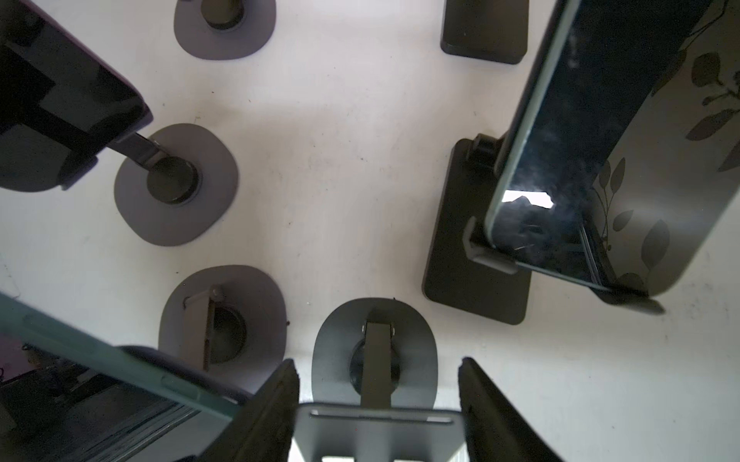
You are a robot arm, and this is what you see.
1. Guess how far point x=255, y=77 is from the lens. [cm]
20.9 centimeters
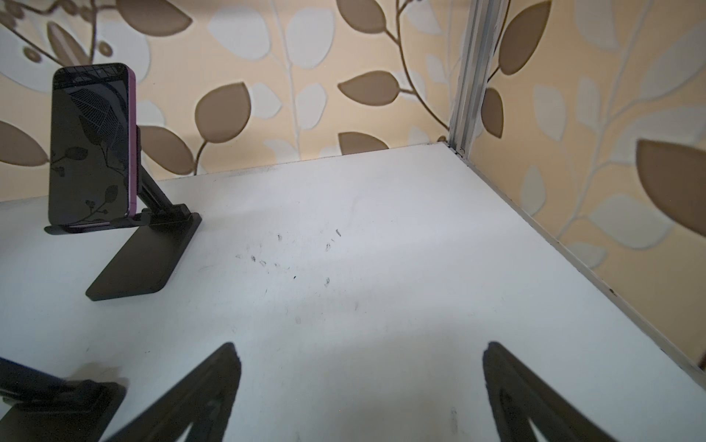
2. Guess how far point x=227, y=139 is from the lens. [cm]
44.0 centimeters
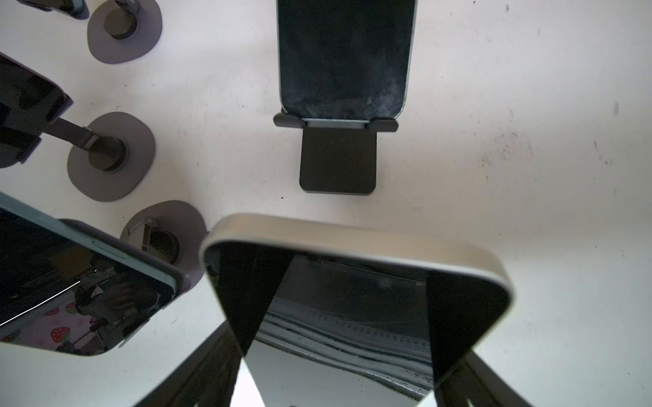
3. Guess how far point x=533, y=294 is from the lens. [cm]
19.4 centimeters
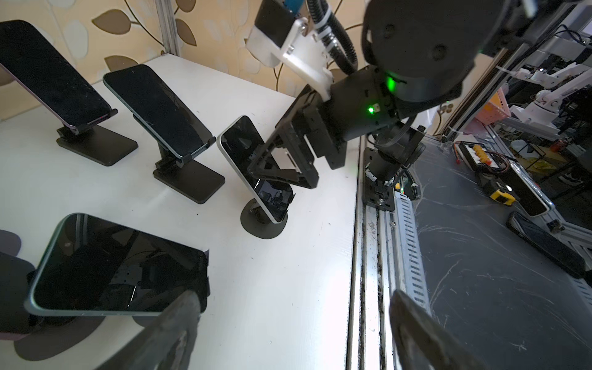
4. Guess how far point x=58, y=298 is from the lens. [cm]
13.9 centimeters
